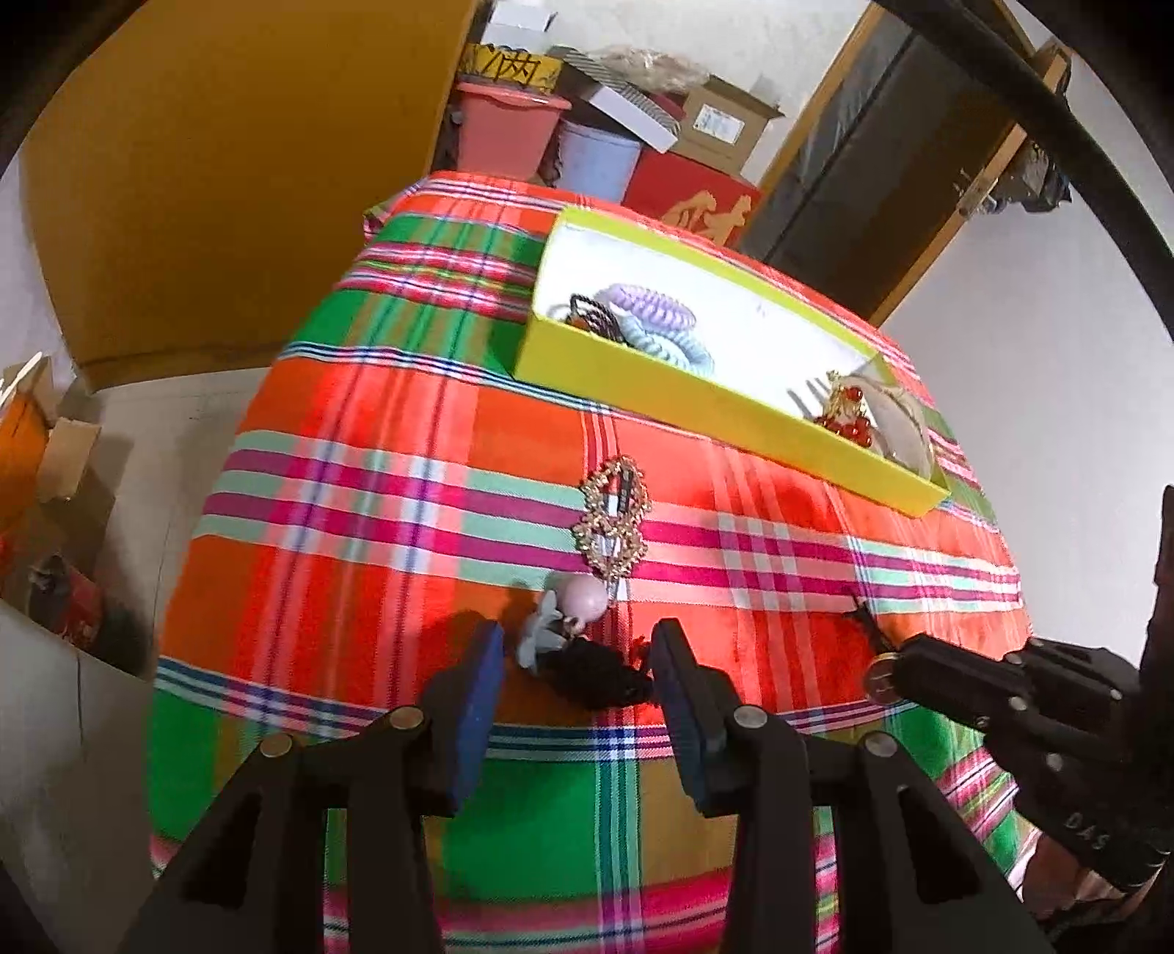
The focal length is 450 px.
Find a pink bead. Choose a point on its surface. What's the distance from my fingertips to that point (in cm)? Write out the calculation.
Where the fingertips would meet: at (580, 629), depth ≈ 13.1 cm
Pink bead: at (580, 594), depth ≈ 13.1 cm
Forward = object depth − fingertip depth = 13.1 − 13.1 = 0.0 cm
Right of the fingertips ≈ 0.0 cm
Down from the fingertips ≈ -1.1 cm
Distance = √(forward² + right² + down²) = √(0.0² + 0.0² + (-1.1)²) = 1.1 cm
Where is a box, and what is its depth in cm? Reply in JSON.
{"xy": [706, 133], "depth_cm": 78.0}
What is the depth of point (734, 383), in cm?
23.9
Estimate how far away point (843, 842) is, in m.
0.056
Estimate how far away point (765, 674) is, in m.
0.151
